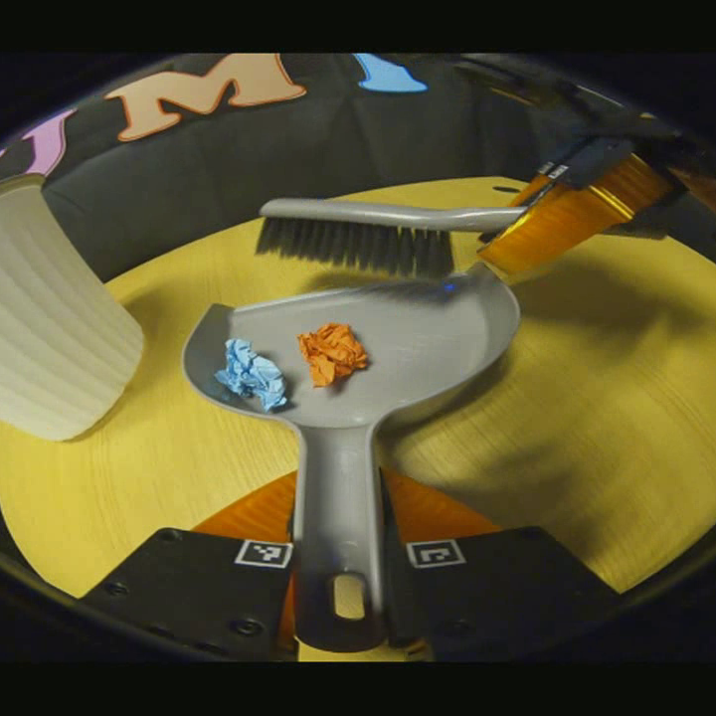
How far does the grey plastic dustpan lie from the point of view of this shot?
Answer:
0.209 m
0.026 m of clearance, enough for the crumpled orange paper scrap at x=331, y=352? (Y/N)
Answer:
N
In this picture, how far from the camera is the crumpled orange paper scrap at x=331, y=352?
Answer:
0.200 m
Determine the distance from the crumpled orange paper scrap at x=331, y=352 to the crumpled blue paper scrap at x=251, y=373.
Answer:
0.055 m
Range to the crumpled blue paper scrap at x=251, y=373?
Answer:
0.200 m
